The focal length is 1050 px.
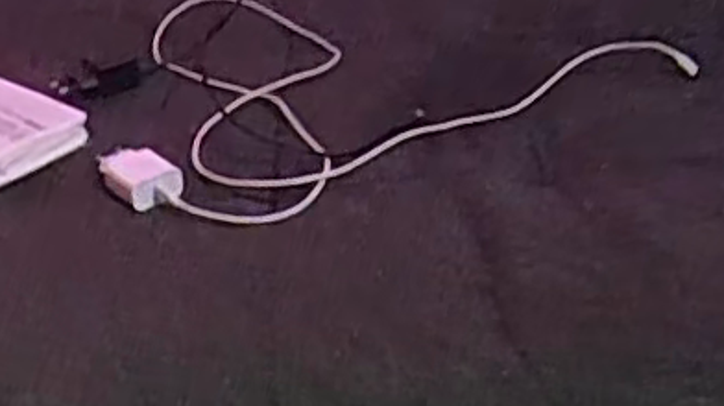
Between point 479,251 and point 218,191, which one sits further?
point 218,191

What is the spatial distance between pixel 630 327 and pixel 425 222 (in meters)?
0.16

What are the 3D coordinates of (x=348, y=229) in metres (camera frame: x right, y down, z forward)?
(-0.010, 0.018, 0.725)

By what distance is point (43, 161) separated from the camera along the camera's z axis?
83.5cm

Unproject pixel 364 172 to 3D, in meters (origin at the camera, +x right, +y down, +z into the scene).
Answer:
(0.002, -0.023, 0.812)

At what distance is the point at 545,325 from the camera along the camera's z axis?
64.6 cm

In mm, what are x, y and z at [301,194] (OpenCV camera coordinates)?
(-45, -6, 786)

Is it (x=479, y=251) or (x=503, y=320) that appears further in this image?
(x=479, y=251)

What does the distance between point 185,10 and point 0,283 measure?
48.9 cm

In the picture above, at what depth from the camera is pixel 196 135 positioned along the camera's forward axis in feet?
2.77

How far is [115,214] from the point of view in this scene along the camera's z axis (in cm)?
76.8

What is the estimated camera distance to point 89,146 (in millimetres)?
866

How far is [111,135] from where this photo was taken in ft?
2.87

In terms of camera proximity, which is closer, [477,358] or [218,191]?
[477,358]

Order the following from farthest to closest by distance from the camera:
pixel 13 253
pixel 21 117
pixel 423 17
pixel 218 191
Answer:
pixel 423 17, pixel 21 117, pixel 218 191, pixel 13 253

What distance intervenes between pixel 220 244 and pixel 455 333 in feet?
0.61

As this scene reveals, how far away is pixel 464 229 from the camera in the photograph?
0.73 metres

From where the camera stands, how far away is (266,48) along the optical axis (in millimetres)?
1116

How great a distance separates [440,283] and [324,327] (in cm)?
8.5

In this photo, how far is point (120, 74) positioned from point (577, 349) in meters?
0.51

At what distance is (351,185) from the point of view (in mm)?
792

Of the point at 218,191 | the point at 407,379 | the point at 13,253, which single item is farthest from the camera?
the point at 218,191

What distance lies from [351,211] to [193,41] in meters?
0.44
